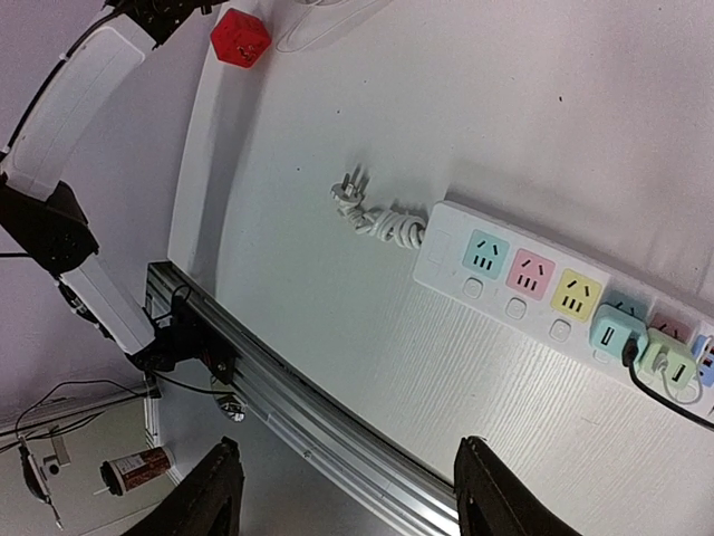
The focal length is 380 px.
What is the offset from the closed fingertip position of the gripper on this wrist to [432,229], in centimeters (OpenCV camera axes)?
(7.5, -8.7, 24.2)

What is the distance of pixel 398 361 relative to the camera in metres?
0.406

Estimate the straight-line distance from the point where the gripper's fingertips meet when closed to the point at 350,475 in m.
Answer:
0.420

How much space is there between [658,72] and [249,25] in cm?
49.5

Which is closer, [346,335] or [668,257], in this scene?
[668,257]

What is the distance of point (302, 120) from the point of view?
454 millimetres

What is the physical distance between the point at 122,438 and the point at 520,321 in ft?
3.342

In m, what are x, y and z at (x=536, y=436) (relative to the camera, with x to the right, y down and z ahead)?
(0.181, 0.162, 0.318)

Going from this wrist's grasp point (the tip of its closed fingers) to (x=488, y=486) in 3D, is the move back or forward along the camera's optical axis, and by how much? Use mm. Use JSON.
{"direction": "back", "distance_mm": 24}

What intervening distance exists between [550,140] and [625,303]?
150mm

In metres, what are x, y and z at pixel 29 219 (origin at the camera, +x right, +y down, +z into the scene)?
(-0.288, -0.045, 0.261)

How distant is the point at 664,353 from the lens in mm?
187

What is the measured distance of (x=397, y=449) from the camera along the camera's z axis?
419 mm

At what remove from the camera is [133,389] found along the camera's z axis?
75.0cm

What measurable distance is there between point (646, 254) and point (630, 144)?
0.297 feet

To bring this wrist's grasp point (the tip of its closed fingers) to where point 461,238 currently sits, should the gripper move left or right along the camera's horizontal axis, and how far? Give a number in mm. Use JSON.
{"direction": "right", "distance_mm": 97}

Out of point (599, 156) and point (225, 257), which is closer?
point (599, 156)

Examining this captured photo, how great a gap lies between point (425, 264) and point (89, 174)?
0.557 metres

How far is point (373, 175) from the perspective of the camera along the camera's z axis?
40.1cm

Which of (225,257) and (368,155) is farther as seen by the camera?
(225,257)

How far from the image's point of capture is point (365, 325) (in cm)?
42.8

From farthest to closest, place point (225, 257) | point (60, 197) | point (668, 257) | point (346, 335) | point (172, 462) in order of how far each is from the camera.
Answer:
1. point (172, 462)
2. point (225, 257)
3. point (346, 335)
4. point (60, 197)
5. point (668, 257)

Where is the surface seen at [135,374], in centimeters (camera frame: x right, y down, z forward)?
(-47.7, 23.6, 74.6)

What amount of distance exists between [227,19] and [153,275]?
1.617ft

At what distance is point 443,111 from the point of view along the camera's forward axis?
34.4 cm

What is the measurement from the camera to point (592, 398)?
28.3 centimetres

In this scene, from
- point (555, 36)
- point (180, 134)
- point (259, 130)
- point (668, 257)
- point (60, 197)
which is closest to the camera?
point (668, 257)
